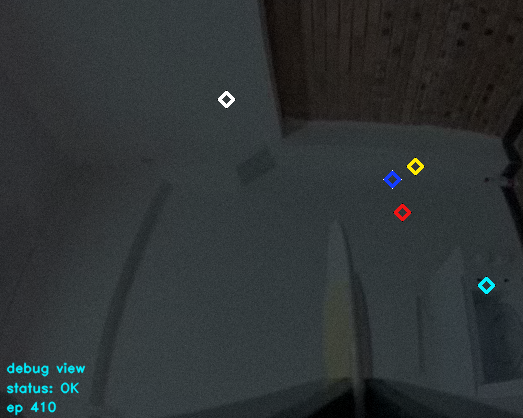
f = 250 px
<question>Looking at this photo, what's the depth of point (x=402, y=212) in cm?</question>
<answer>110.3</answer>
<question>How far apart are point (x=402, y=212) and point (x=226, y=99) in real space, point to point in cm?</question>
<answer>101.5</answer>
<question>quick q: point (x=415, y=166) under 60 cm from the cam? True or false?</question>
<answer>False</answer>
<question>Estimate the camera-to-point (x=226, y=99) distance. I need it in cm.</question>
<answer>127.4</answer>
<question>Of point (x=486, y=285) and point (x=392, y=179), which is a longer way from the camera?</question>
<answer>point (x=392, y=179)</answer>
